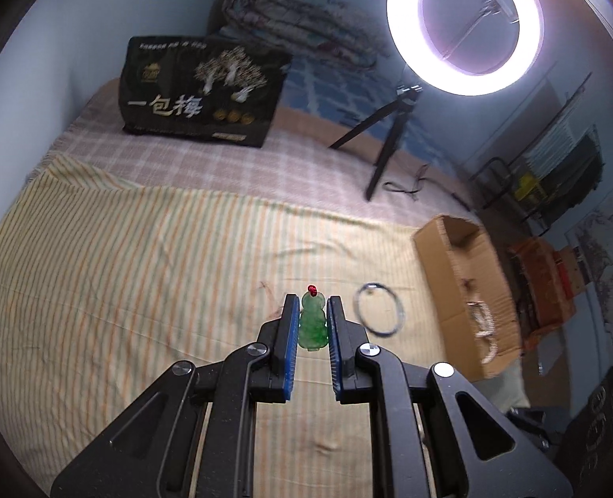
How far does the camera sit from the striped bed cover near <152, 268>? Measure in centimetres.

Around 20.2 centimetres.

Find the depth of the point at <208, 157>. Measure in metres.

I'd say 0.299 metres.

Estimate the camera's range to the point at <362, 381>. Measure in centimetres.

Approximately 7.1 centimetres.

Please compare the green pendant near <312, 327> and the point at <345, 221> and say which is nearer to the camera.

The green pendant near <312, 327> is closer to the camera.

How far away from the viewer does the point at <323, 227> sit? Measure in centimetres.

The camera is 31.2 centimetres from the point at <323, 227>.

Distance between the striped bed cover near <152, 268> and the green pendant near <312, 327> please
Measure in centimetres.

17.3 centimetres or so.

